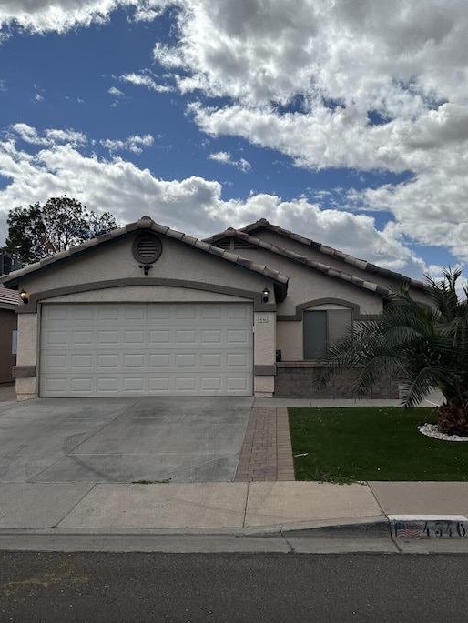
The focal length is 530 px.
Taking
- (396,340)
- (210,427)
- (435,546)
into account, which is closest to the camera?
(435,546)

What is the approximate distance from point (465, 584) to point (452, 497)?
1878 mm

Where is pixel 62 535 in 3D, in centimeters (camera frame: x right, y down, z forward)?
(-177, 231, 563)

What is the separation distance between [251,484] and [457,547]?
2670 mm

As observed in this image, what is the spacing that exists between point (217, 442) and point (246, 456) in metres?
0.99

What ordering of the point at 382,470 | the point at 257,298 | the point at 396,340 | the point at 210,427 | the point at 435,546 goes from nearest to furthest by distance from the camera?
the point at 435,546, the point at 382,470, the point at 396,340, the point at 210,427, the point at 257,298

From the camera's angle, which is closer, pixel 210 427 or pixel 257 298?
pixel 210 427

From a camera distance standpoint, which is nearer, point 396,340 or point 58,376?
point 396,340

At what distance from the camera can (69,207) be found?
39.9 m

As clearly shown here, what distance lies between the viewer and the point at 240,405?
1258 centimetres

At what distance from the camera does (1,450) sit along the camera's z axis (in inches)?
352

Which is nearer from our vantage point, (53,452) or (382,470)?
(382,470)

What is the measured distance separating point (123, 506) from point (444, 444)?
534 centimetres

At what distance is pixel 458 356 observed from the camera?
8747 millimetres

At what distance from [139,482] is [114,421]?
393 cm

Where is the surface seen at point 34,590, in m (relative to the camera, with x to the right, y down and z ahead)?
(-1.62, 2.27, 4.45)

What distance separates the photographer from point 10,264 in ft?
74.6

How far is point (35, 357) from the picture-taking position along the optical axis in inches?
553

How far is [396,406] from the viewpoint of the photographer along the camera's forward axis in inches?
499

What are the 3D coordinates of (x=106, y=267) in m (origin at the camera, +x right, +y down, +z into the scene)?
(-3.35, -1.16, 14.24)

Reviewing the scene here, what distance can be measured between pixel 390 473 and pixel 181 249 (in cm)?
877

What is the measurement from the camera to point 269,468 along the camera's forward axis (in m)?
7.59

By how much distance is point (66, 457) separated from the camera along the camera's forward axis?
27.8 feet
